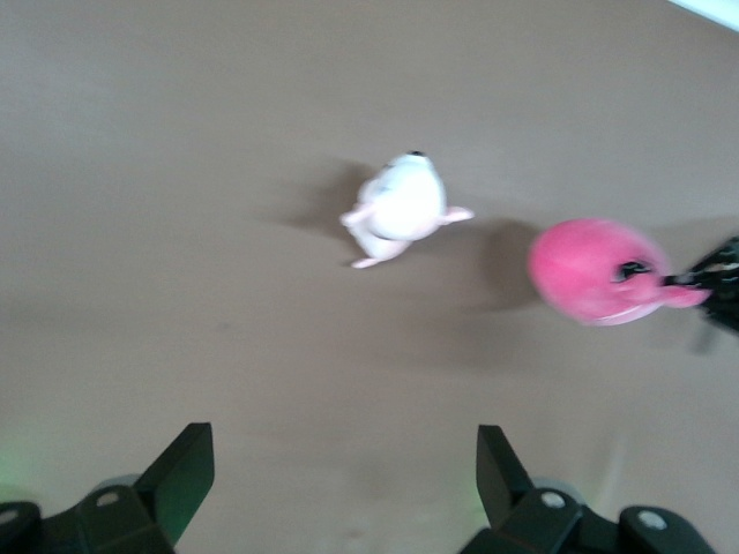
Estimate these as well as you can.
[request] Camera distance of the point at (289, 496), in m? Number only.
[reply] 0.766
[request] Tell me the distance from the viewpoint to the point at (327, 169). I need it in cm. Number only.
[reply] 67.6
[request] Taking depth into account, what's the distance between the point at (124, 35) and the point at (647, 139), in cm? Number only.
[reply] 85.5
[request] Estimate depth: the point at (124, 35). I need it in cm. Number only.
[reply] 58.1
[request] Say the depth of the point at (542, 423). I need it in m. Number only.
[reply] 0.865
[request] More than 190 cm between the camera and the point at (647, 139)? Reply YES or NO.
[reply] NO
